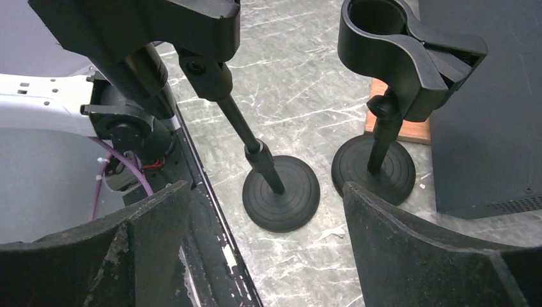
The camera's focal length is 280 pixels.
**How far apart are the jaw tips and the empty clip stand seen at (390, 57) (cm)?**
12.2 centimetres

